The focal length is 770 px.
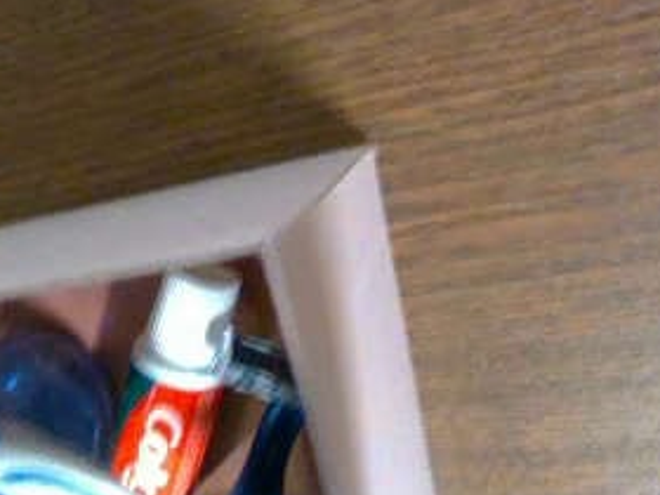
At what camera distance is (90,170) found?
0.575ft

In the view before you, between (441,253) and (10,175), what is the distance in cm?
10.2

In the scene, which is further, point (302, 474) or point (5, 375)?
point (302, 474)

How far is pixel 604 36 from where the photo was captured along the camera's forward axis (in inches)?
6.17

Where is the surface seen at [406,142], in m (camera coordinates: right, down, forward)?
(0.014, -0.021, 0.165)

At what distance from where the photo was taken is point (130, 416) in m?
0.161

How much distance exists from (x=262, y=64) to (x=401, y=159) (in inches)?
1.38

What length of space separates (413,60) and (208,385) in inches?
3.05

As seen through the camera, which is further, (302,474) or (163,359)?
(302,474)

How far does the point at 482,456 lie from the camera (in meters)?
0.177

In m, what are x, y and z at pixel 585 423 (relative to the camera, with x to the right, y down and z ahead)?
(0.052, 0.037, 0.173)

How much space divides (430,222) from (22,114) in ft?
0.317

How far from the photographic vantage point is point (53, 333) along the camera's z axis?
0.596 ft

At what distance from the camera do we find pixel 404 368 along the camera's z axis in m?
0.168

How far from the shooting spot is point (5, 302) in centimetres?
18.2

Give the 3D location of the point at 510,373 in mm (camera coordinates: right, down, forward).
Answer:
(37, 27, 172)

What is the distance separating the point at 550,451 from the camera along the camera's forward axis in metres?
0.175

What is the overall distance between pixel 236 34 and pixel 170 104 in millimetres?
21

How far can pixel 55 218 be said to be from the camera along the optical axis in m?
0.173

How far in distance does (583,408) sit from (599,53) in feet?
0.233
